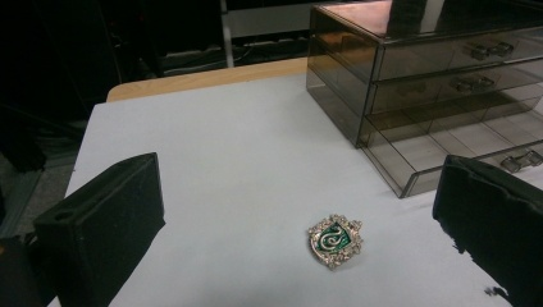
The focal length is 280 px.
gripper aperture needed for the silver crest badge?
3.9 cm

